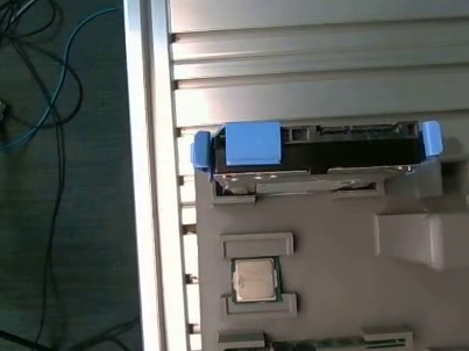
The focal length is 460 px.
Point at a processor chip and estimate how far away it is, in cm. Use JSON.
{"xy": [255, 274], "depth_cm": 35.6}
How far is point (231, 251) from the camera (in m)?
0.356
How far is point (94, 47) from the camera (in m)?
1.222
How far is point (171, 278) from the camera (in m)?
0.371
